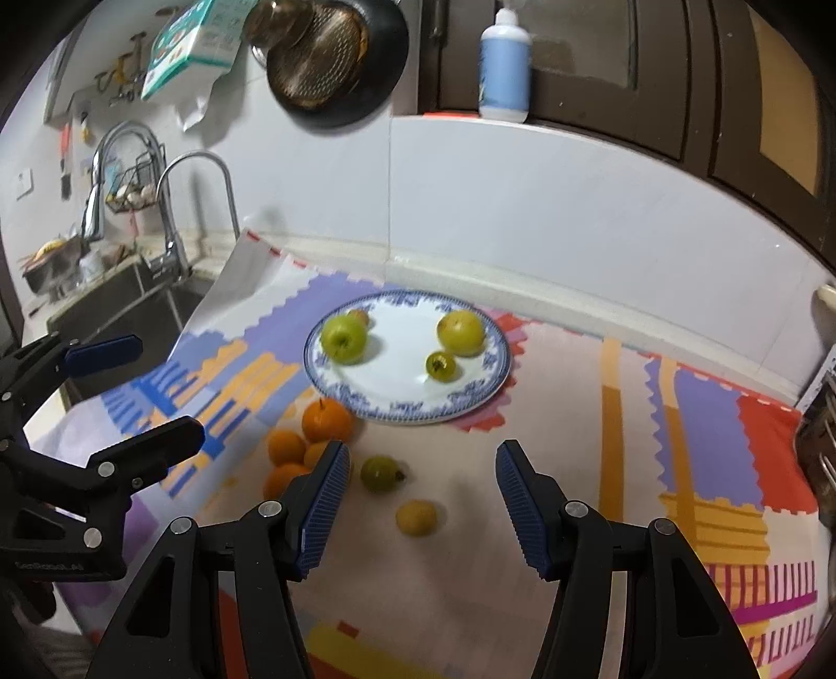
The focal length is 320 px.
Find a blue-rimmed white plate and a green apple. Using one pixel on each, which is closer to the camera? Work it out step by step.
Blue-rimmed white plate: at (471, 402), depth ~ 27.6 cm
Green apple: at (344, 340), depth ~ 30.4 cm
Comparison: 27.6 < 30.4
Answer: blue-rimmed white plate
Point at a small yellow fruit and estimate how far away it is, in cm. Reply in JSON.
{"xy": [416, 517], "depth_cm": 18.7}
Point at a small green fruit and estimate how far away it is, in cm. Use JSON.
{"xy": [380, 473], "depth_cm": 21.1}
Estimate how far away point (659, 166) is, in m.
0.227
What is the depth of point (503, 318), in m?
0.392
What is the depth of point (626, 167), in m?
0.247
